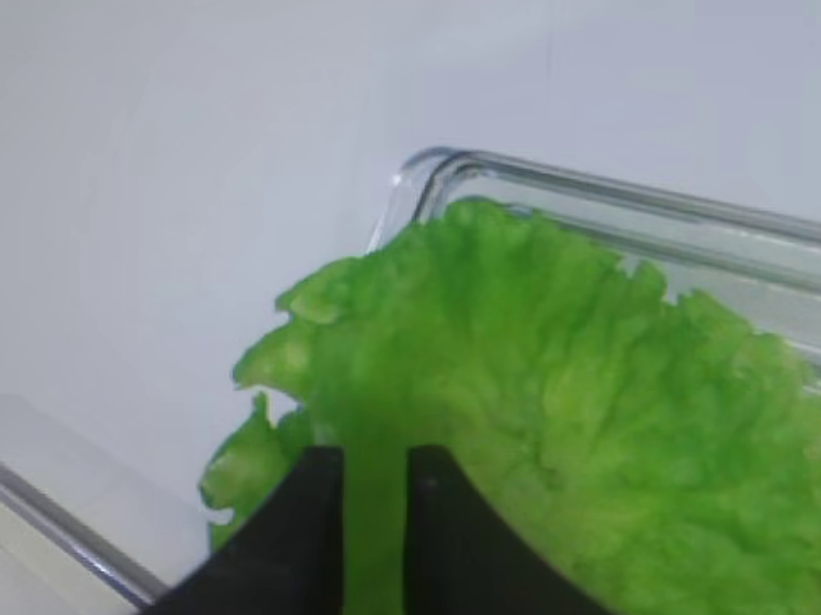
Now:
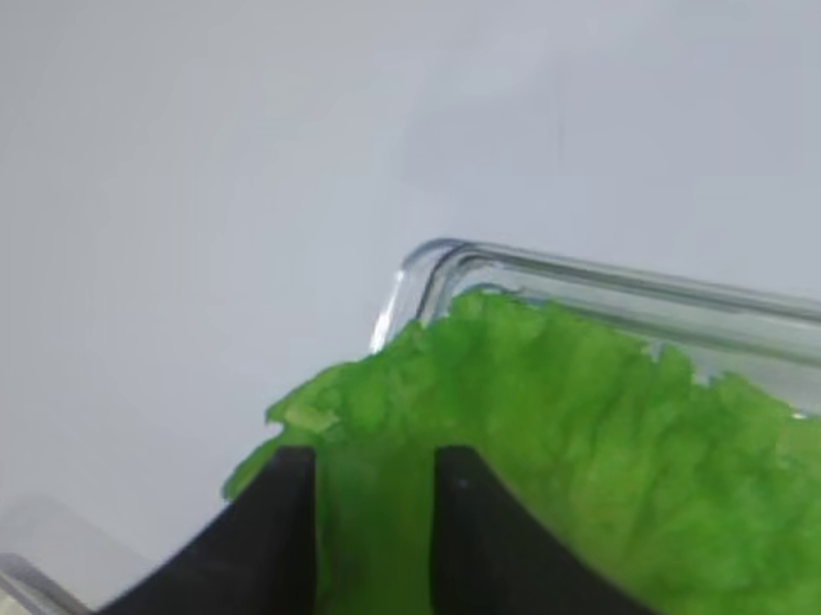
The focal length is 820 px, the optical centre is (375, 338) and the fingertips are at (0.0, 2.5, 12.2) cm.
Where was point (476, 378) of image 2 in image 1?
[464, 279]
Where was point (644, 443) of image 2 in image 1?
[614, 352]
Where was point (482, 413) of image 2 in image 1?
[469, 313]
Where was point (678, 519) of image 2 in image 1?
[640, 421]
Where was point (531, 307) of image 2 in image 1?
[518, 218]
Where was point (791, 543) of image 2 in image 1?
[741, 445]
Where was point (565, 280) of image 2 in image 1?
[554, 190]
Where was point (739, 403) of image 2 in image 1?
[703, 319]
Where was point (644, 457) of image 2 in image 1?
[613, 364]
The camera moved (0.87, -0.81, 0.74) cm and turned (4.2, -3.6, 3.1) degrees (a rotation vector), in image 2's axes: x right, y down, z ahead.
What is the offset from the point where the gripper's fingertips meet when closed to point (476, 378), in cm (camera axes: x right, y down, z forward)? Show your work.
Same point in image 1: (464, 279)
Lens distortion: small
Corrected for the turn = (464, 279) rotated by (-4.2, 3.6, -3.1) degrees = (515, 333)
Parallax in y = 333 - 378 = -45 px
Pixels from centre = 333 - 338 = -5 px
Depth = (focal length * move down - pixels from centre * move ahead) / parallax = (820 * (-0.81) - (-5) * 0.74) / (-45) = (-664.2 - (-3.7)) / (-45) = -660.5 / (-45) = 14.7 cm
Right of the camera = (x - centre x) * depth / focal length = (476 - 375) * 14.7 / 820 = 1.8 cm
Down from the camera = (y - centre y) * depth / focal length = (378 - 338) * 14.7 / 820 = 0.7 cm
Offset = (right, down, depth) - fingertips = (1.8, 0.7, 14.7) - (0.0, 2.5, 12.2) = (1.8, -1.8, 2.5) cm
Between the fingers? no
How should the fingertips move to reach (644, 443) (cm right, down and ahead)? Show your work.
Same point in image 1: (614, 352)
Lens distortion: small
Corrected for the turn = (614, 352) rotated by (-4.2, 3.6, -3.1) degrees = (674, 399)
Parallax in y = 399 - 443 = -44 px
Pixels from centre = 399 - 338 = 61 px
Depth = (focal length * move down - pixels from centre * move ahead) / parallax = (820 * (-0.81) - 61 * 0.74) / (-44) = (-664.2 - 45.14) / (-44) = -709.34 / (-44) = 16.1 cm
Right of the camera = (x - centre x) * depth / focal length = (644 - 375) * 16.1 / 820 = 5.3 cm
Down from the camera = (y - centre y) * depth / focal length = (443 - 338) * 16.1 / 820 = 2.1 cm
Offset = (right, down, depth) - fingertips = (5.3, 2.1, 16.1) - (0.0, 2.5, 12.2) = (5.3, -0.4, 3.9) cm
Between the fingers? no
